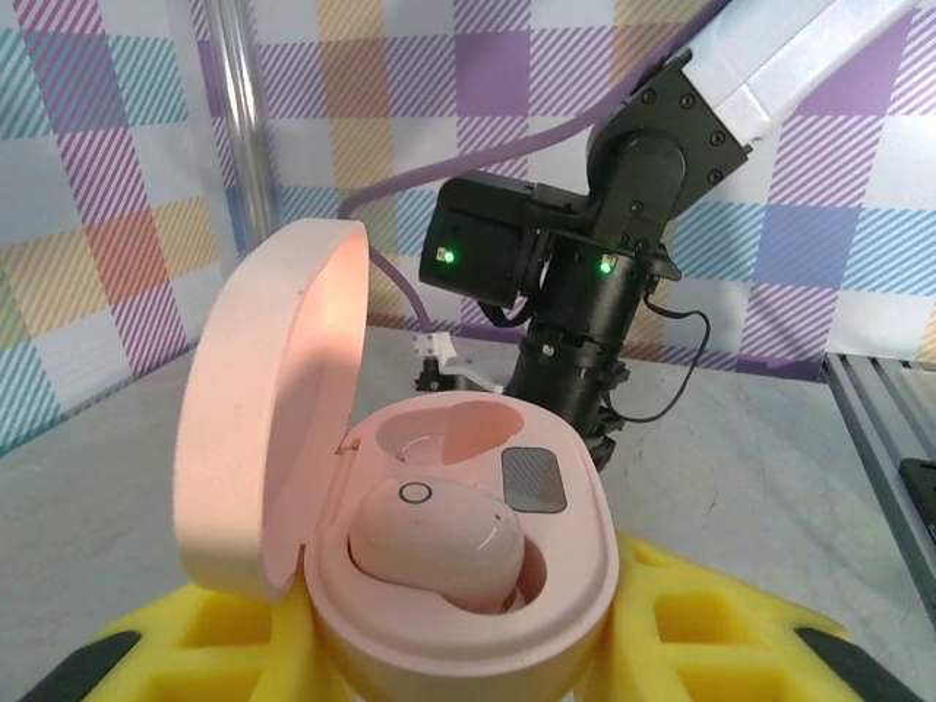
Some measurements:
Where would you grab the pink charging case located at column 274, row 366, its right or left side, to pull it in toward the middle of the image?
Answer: Right.
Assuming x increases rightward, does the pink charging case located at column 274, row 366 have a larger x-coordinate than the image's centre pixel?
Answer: No.
